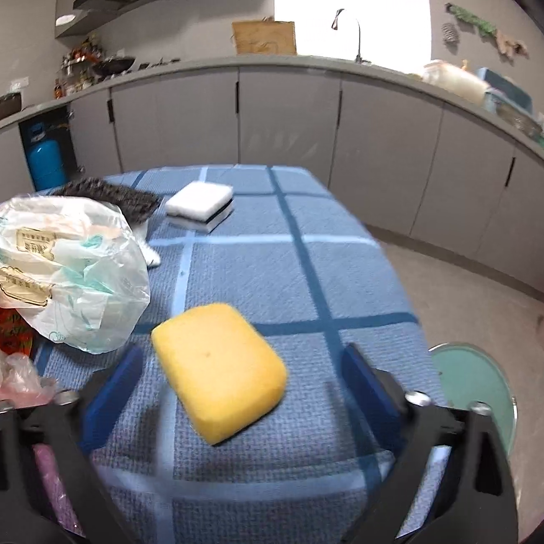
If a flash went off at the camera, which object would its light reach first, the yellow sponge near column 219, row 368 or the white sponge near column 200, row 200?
the yellow sponge

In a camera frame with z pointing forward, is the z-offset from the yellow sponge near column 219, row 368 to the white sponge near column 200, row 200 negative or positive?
positive

